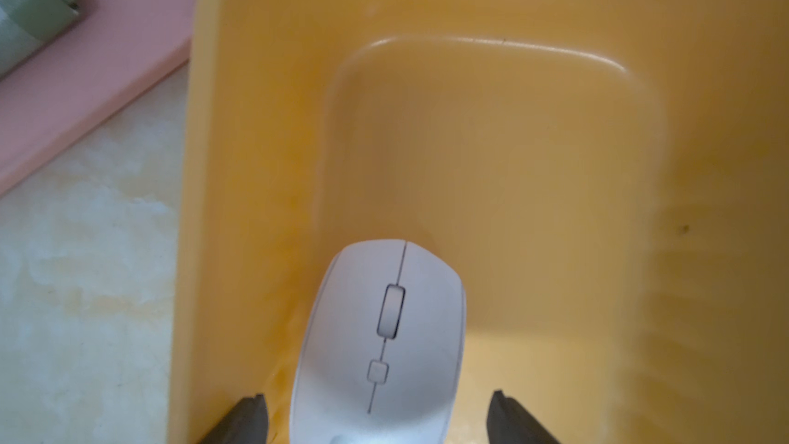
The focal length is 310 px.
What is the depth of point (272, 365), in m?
0.108
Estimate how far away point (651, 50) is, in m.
0.108
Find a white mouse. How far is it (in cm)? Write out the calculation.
Location: (380, 360)
Opposite edges: (301, 354), (457, 386)
Apparent size = sqrt((457 - 301)^2 + (386 - 354)^2) = 159 px
True size: about 5.3 cm
Distance = focal length * true size / apparent size = 310 * 5.3 / 159 = 10.3 cm
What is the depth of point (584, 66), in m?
0.118
